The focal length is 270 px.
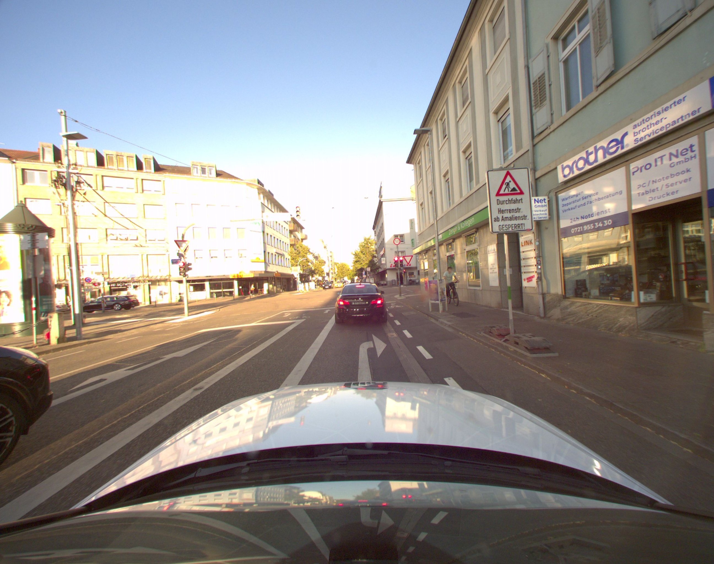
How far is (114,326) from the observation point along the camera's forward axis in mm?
12545

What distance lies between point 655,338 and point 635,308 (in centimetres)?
62

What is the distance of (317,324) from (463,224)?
293 inches

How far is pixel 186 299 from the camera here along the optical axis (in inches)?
1382

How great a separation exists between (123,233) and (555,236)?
4315 centimetres

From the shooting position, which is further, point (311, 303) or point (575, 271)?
point (311, 303)

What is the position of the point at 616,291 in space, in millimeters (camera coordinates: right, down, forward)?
(5709, 244, 5999)

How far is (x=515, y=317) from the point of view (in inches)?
308

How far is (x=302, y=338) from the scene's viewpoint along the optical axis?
289 inches

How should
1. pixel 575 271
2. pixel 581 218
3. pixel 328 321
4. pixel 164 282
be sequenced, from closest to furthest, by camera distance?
pixel 581 218
pixel 575 271
pixel 328 321
pixel 164 282

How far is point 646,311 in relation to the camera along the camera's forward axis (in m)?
5.01

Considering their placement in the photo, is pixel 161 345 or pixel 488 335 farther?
pixel 161 345

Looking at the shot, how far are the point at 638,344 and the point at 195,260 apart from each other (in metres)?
41.5

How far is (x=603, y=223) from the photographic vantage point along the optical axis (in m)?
5.56

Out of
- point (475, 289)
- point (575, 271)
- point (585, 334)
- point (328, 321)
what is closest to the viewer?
point (585, 334)

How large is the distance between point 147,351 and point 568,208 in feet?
36.0

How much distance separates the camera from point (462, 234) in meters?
12.7

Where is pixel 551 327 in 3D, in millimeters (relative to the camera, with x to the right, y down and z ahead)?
(4435, 1081, 6236)

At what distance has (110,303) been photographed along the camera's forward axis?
25205 millimetres

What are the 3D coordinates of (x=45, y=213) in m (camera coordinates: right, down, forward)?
(-35.71, -7.43, 30.11)

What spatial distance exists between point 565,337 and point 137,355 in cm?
948

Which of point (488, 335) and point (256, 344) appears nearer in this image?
point (488, 335)

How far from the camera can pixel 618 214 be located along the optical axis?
5235mm
